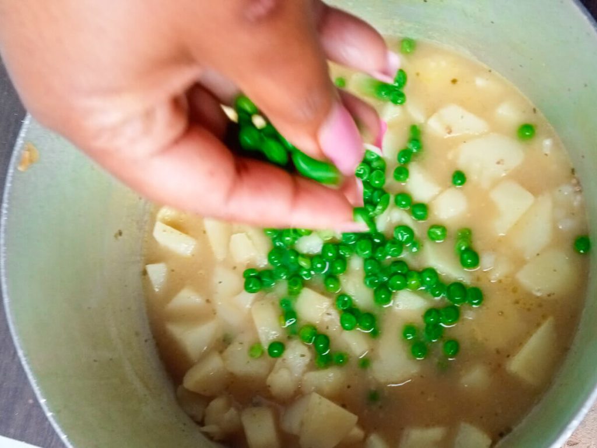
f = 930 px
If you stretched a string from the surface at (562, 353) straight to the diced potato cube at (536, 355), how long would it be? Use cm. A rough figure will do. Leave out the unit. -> 1
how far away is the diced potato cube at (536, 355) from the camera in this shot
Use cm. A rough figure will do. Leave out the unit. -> 39
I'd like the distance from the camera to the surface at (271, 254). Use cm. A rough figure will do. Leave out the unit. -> 42
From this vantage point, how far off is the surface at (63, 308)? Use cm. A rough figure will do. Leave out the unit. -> 37
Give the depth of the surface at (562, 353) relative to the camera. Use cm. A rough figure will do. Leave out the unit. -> 39
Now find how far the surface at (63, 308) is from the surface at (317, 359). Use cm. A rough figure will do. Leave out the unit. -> 11
